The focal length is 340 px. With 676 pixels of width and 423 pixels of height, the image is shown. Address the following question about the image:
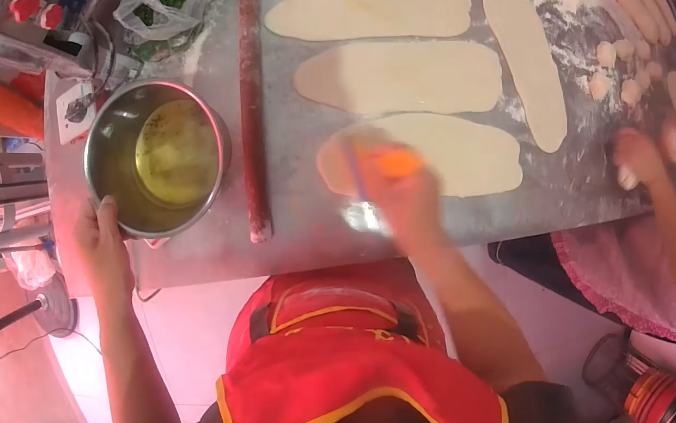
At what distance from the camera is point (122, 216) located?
14.01 inches

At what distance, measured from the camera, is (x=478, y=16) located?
18.19 inches

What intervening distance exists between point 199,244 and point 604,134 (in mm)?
770

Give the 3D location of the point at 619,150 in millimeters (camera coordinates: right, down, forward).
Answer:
(525, -130, 455)

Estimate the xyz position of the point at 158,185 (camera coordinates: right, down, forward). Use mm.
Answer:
(-223, -36, 373)

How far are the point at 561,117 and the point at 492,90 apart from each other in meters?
0.152

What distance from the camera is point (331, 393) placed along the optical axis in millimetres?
191

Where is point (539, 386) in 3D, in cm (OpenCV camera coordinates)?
(19.8, 16.6, 25.0)

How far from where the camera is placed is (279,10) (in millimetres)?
450

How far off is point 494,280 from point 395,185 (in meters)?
1.315

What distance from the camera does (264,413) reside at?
18.9cm

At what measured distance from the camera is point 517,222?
1.657ft

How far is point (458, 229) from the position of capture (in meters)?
0.503

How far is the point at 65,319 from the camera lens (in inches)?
46.22

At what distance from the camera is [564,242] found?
0.748m

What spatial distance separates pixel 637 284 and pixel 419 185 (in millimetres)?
622

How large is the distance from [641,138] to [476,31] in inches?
14.06
